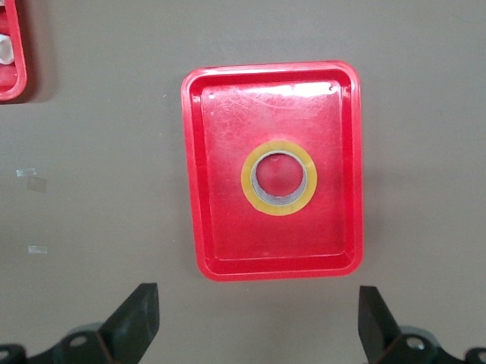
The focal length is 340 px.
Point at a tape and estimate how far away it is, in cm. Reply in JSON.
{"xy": [265, 203], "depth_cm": 50.3}
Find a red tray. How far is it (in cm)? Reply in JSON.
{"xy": [273, 129], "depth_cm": 53.6}
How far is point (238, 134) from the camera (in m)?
0.538
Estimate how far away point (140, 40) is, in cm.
51.7
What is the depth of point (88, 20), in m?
0.513
